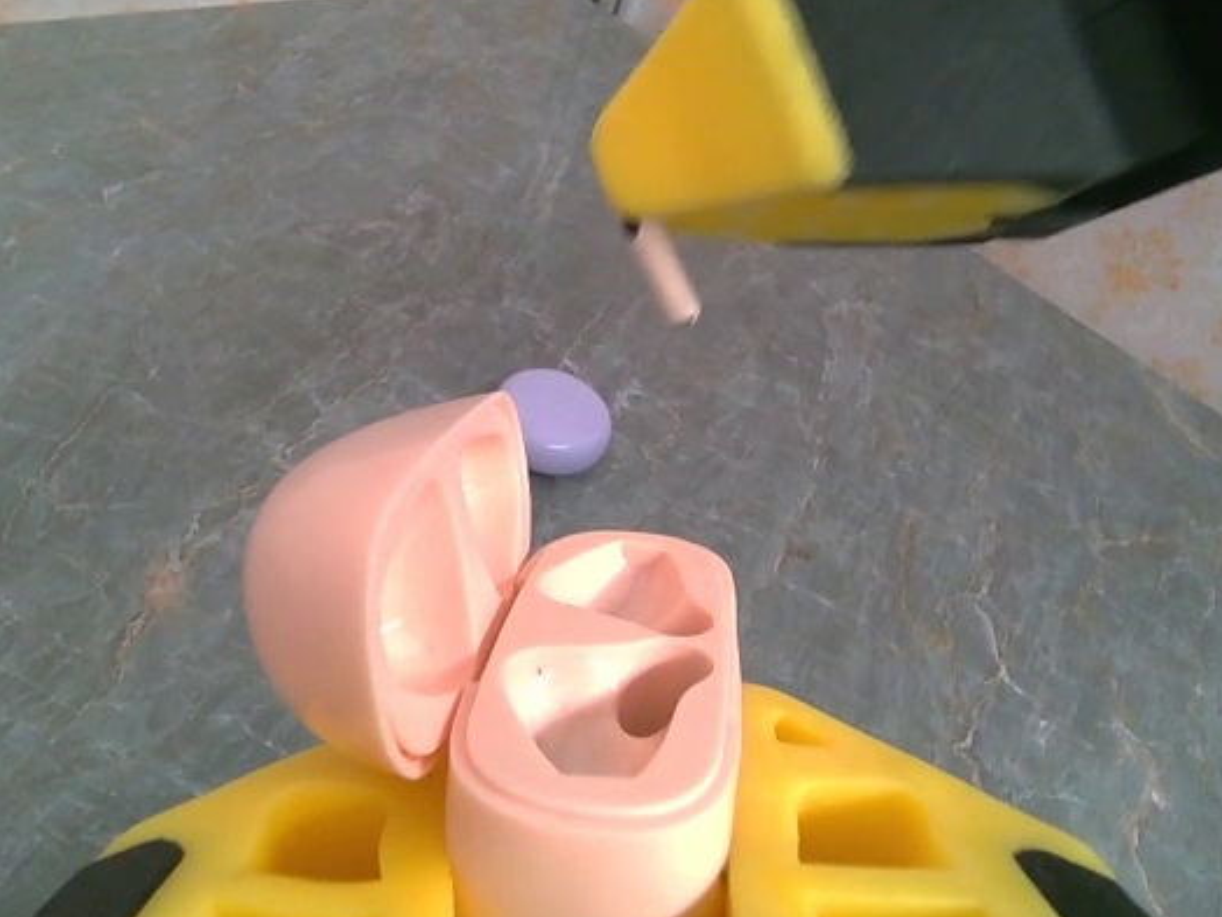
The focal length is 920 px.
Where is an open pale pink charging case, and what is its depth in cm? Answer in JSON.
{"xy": [593, 708], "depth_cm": 7.3}
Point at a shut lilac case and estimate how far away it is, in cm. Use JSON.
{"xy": [551, 418], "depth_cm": 35.9}
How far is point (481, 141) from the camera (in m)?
0.54
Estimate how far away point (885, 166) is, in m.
0.12
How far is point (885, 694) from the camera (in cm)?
33.5
